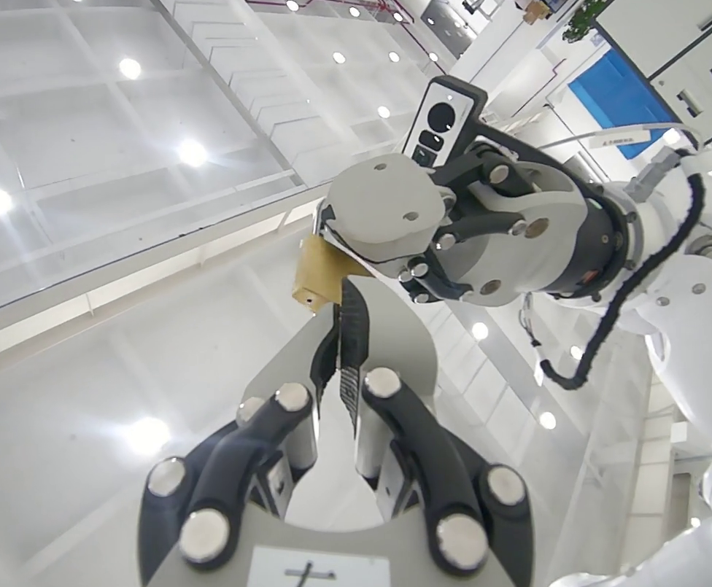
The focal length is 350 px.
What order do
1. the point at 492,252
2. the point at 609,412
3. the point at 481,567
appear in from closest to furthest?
the point at 481,567 < the point at 492,252 < the point at 609,412

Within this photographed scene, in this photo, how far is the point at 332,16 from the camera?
5419 mm

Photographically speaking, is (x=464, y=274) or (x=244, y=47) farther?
(x=244, y=47)

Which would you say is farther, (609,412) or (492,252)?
(609,412)

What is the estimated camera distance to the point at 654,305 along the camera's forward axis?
28.7 cm

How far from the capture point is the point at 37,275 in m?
1.902

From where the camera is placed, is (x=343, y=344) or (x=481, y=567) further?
(x=343, y=344)

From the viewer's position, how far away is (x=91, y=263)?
2.080 meters

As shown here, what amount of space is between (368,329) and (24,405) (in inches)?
104.68

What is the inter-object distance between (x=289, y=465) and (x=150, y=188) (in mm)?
3180

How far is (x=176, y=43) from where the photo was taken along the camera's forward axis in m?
3.495

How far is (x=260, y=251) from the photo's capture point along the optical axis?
3175 mm

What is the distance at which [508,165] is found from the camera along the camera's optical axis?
0.173 meters

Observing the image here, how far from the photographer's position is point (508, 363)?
4.233m

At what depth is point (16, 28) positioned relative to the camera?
2603 mm

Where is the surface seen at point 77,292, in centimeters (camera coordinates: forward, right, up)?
(186.6, -163.5, 1.2)

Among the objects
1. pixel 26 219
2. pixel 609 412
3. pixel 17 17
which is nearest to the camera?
pixel 26 219

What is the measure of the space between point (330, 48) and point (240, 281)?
4.161m

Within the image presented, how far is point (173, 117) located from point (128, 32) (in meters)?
1.329

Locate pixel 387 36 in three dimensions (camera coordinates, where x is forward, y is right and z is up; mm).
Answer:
(5774, 536, 4214)

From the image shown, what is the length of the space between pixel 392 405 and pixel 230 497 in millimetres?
43

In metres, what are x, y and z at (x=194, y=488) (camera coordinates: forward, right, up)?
(0.069, -0.034, -0.042)

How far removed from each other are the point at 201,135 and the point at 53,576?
3455mm
